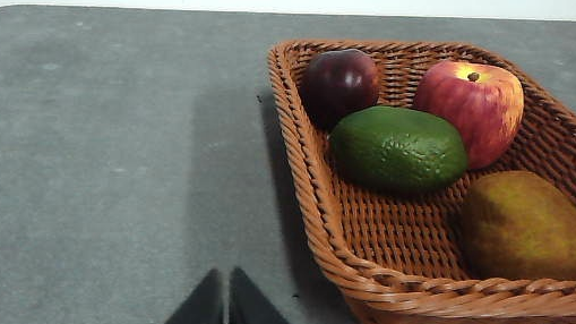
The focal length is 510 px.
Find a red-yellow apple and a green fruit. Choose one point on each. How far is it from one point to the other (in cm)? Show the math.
Red-yellow apple: at (470, 107), depth: about 33.3 cm
Green fruit: at (398, 148), depth: about 31.0 cm
Gap across the image: about 6.0 cm
Depth gap = 33.3 - 31.0 = 2.3 cm
Distance = sqrt(gap across the image^2 + depth gap^2) = sqrt(6.0^2 + 2.3^2) = 6.4 cm
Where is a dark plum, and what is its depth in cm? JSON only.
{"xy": [340, 84], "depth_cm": 37.8}
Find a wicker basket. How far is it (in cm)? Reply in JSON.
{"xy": [388, 301], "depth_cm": 20.0}
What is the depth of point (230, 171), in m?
0.373
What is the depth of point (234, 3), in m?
0.699
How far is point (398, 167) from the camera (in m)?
0.311
